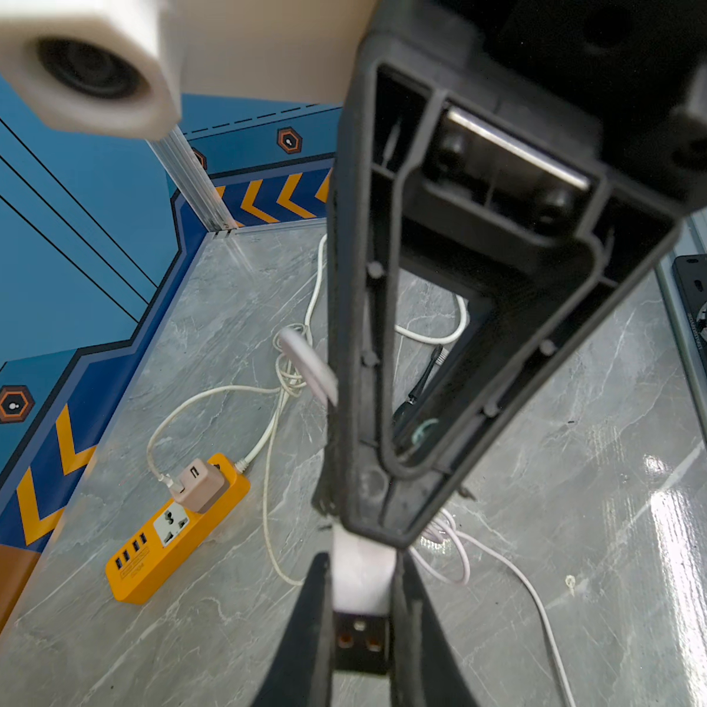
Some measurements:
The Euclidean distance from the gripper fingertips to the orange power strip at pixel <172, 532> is 0.408 m.
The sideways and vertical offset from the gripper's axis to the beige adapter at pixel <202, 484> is 0.163 m to the left and 0.207 m down.
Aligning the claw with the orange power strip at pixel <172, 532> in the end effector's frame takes 0.204 m to the left and 0.268 m down.
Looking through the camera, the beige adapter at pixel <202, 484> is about 0.398 m away.
